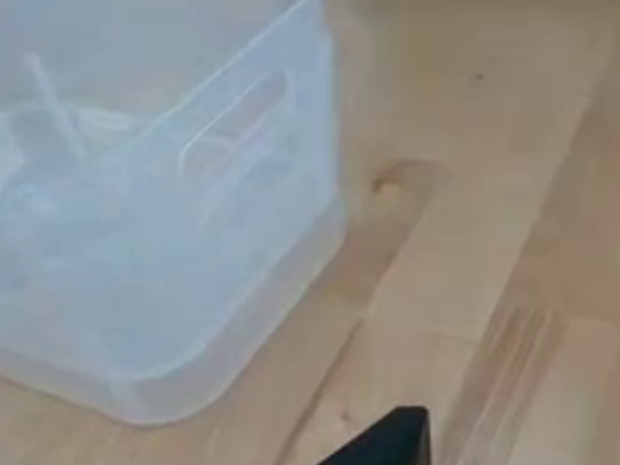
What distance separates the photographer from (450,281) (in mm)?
325

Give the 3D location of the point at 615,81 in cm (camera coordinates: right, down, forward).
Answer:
(14.9, -7.5, 41.0)

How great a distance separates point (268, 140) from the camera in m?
0.302

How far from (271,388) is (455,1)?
28.8 cm

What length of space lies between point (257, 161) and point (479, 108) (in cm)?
15.2

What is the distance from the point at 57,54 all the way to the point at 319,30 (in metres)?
0.157

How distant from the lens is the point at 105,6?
381mm

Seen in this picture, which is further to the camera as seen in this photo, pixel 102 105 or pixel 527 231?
pixel 102 105

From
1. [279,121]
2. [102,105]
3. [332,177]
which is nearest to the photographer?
[279,121]

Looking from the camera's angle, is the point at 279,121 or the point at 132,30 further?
the point at 132,30

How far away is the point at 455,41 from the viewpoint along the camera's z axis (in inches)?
18.31

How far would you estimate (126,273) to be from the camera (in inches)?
10.55

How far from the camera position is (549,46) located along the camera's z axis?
0.446 m

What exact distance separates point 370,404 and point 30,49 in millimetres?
238

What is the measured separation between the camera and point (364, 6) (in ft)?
1.694

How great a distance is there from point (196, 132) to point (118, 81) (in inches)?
5.85

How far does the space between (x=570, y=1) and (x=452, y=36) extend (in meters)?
0.073

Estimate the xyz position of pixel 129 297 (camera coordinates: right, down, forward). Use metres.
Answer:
(-0.052, 0.020, 0.272)

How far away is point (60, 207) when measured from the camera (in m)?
0.249

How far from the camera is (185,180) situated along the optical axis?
0.275 m

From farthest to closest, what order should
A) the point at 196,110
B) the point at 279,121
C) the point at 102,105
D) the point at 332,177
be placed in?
1. the point at 102,105
2. the point at 332,177
3. the point at 279,121
4. the point at 196,110

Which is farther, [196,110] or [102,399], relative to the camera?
[102,399]

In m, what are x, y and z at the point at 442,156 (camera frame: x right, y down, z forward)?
(0.060, -0.034, 0.387)
